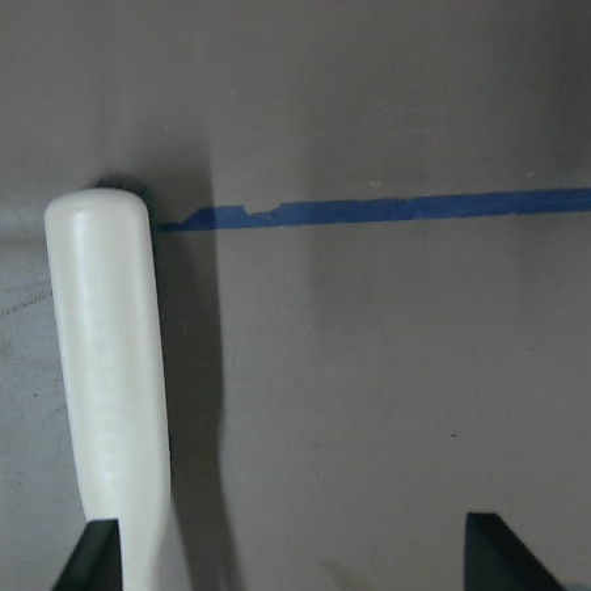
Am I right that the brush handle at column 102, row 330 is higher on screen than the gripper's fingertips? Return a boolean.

True

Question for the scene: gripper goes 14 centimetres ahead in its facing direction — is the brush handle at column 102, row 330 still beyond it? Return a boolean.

False

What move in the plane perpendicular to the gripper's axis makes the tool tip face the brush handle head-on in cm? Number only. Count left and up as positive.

[+6.7, +4.2]

